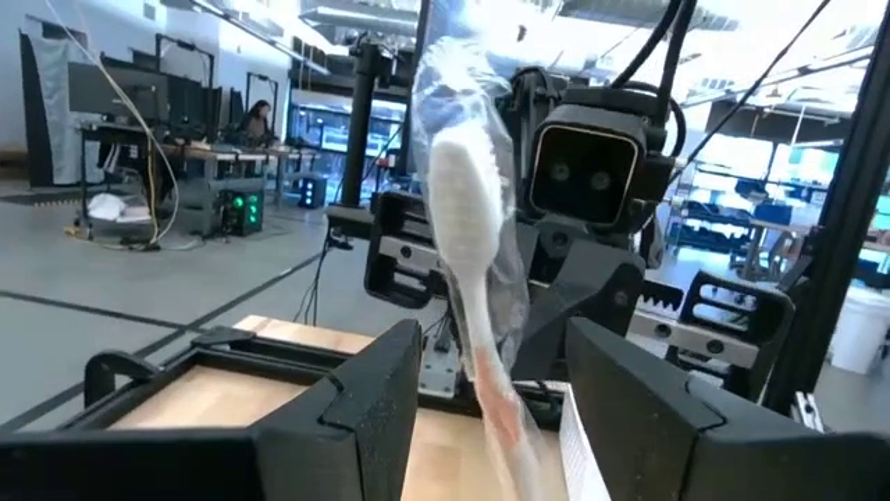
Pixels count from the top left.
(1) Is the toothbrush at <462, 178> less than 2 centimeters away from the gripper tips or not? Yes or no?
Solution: no
